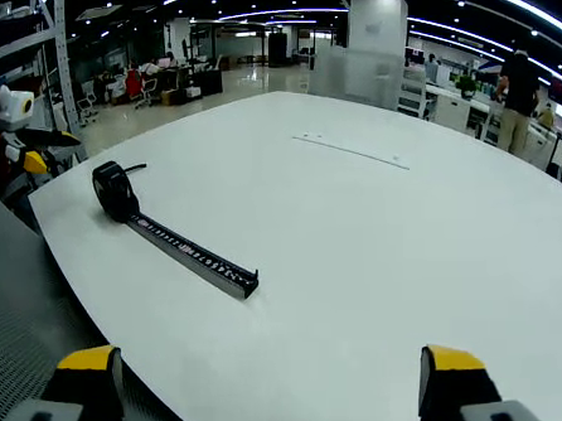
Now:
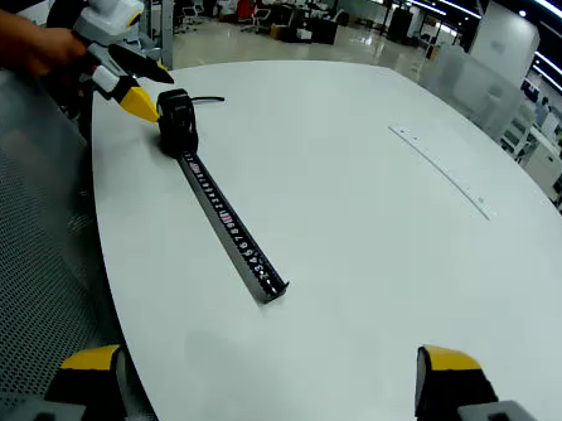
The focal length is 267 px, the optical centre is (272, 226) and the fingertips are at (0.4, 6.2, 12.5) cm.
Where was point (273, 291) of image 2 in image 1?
[248, 284]
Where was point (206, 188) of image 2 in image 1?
[159, 234]
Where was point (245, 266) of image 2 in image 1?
[215, 276]
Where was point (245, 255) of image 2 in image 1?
[212, 268]
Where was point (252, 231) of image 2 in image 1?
[210, 251]
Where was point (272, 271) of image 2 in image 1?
[240, 270]
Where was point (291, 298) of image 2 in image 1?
[264, 285]
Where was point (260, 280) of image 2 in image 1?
[234, 281]
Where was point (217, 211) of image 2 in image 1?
[175, 246]
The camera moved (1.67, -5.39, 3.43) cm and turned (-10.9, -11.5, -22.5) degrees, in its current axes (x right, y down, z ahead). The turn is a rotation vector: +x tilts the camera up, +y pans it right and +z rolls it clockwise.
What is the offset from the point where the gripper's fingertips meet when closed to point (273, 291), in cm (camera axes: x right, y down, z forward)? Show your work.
Same point in image 1: (248, 284)
Lens distortion: small
With the camera's turn undone = (248, 284) rotated by (10.9, 11.5, 22.5) degrees = (290, 230)
Disparity in y = 230 − 291 = -61 px
Pixels from centre = 230 − 226 = 4 px
Depth = (focal length × move down − pixels from centre × move ahead) / disparity = (267 × (-5.39) − 4 × 3.43) / (-61) = (-1439.13 − 13.72) / (-61) = -1452.85 / (-61) = 23.8 cm
Right of the camera ≈ 0.2 cm
Down from the camera ≈ 6.0 cm
Offset = (right, down, depth) − fingertips = (0.2, 6.0, 23.8) − (0.4, 6.2, 12.5) = (-0.2, -0.2, 11.3) cm
If I closed now, would that point be between the fingertips? no
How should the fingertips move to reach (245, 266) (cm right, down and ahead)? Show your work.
Same point in image 1: (215, 276)
Lens distortion: small
With the camera's turn undone = (215, 276) rotated by (10.9, 11.5, 22.5) degrees = (264, 211)
Disparity in y = 211 − 266 = -55 px
Pixels from centre = 211 − 226 = -15 px
Depth = (focal length × move down − pixels from centre × move ahead) / disparity = (267 × (-5.39) − (-15) × 3.43) / (-55) = (-1439.13 − (-51.45)) / (-55) = -1387.68 / (-55) = 25.2 cm
Right of the camera = (x − centre x) × depth / focal length = (245 − 272) × 25.2 / 267 = -2.5 cm
Down from the camera = (y − centre y) × depth / focal length = (266 − 226) × 25.2 / 267 = 3.8 cm
Offset = (right, down, depth) − fingertips = (-2.5, 3.8, 25.2) − (0.4, 6.2, 12.5) = (-2.9, -2.4, 12.7) cm
If I closed now, would that point be between the fingertips? no
